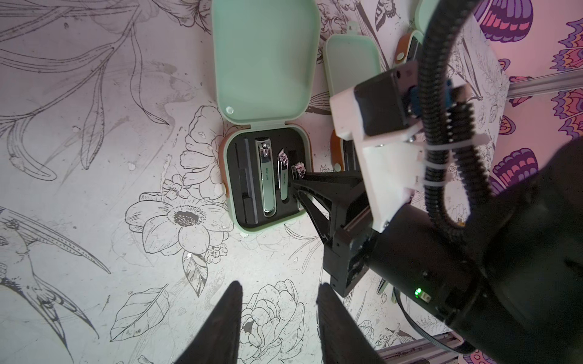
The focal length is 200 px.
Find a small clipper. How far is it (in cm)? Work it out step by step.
Location: (264, 144)
Opposite edges: (263, 140), (271, 216)
Apparent size = sqrt((271 - 263)^2 + (216 - 140)^2) = 76 px
Physical size: about 8.3 cm
Distance from the camera = focal length * physical size / apparent size = 200 * 8.3 / 76 = 21.8 cm
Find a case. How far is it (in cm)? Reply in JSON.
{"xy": [266, 33], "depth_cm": 18.3}
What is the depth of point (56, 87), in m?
0.155
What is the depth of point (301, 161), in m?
0.256
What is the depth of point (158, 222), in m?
0.197
